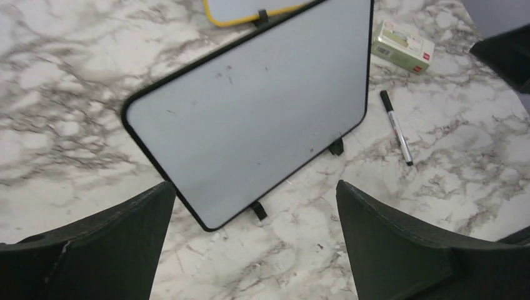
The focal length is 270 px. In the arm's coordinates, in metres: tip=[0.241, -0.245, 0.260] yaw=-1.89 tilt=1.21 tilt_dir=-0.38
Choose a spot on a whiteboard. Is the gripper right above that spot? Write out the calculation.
Whiteboard: pixel (230, 123)
Spot straight below the gripper: (230, 223)
Offset right in the image ≈ -0.011 m
Offset up in the image ≈ 0.089 m
Image right, in the arm's axes = (cos(yaw), sin(yaw)) = (cos(-1.89), sin(-1.89)) = (-0.314, -0.949)
Image up, in the arm's axes = (-sin(yaw), cos(yaw)) = (0.949, -0.314)
Move = offset right × image right + offset up × image up = -0.011 × (-0.314, -0.949) + 0.089 × (0.949, -0.314) = (0.088, -0.018) m
New position = tip + move = (0.241, -0.245) + (0.088, -0.018) = (0.329, -0.263) m
Length of the move = √(0.088² + (-0.018)²) = 0.090 m
Lined up (within 0.02 m)? 0.090 ≥ 0.02, so no
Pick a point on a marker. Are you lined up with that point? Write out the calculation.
Marker: pixel (383, 94)
Spot straight below the gripper: (230, 223)
Offset right in the image ≈ 0.261 m
Offset up in the image ≈ 0.227 m
Image right, in the arm's axes = (cos(yaw), sin(yaw)) = (cos(-1.89), sin(-1.89)) = (-0.314, -0.949)
Image up, in the arm's axes = (-sin(yaw), cos(yaw)) = (0.949, -0.314)
Move = offset right × image right + offset up × image up = 0.261 × (-0.314, -0.949) + 0.227 × (0.949, -0.314) = (0.133, -0.319) m
New position = tip + move = (0.241, -0.245) + (0.133, -0.319) = (0.374, -0.564) m
Length of the move = √(0.133² + (-0.319)²) = 0.346 m
Lined up (within 0.02 m)? 0.346 ≥ 0.02, so no
